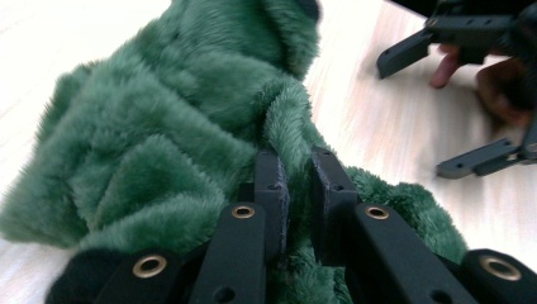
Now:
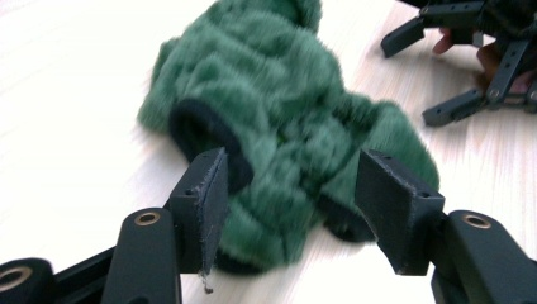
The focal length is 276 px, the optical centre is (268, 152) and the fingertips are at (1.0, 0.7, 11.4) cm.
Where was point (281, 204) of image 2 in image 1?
out of view
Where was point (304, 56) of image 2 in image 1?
[291, 135]
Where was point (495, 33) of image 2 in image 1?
[529, 63]
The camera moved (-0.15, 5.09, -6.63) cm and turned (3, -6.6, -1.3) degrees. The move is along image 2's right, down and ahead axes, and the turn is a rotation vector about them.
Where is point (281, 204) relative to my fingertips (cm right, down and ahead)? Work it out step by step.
Same point in image 1: out of view, so can't triangulate
Depth ≈ 14.1 cm
Right of the camera = (x - centre x) × depth / focal length = (281 - 268) × 14.1 / 276 = 0.7 cm
Down from the camera = (y - centre y) × depth / focal length = (204 - 152) × 14.1 / 276 = 2.7 cm
Offset = (right, down, depth) - fingertips = (0.7, 2.7, 14.1) - (1.0, 0.7, 11.4) = (-0.3, 2.0, 2.7) cm
Between the fingers? no
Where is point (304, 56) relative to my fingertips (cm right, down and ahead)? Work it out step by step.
Same point in image 1: (291, 135)
Lens distortion: small
With the camera's turn undone = (291, 135) rotated by (-3, 6.6, 1.3) degrees = (324, 150)
Parallax in y = 150 - 56 = 94 px
Pixels from centre = 150 - 152 = -2 px
Depth = (focal length × move down - pixels from centre × move ahead) / parallax = (276 × 5.09 - (-2) × (-6.63)) / 94 = (1404.84 - 13.26) / 94 = 1391.58 / 94 = 14.8 cm
Right of the camera = (x - centre x) × depth / focal length = (304 - 268) × 14.8 / 276 = 1.9 cm
Down from the camera = (y - centre y) × depth / focal length = (56 - 152) × 14.8 / 276 = -5.1 cm
Offset = (right, down, depth) - fingertips = (1.9, -5.1, 14.8) - (1.0, 0.7, 11.4) = (0.9, -5.8, 3.4) cm
Between the fingers? no
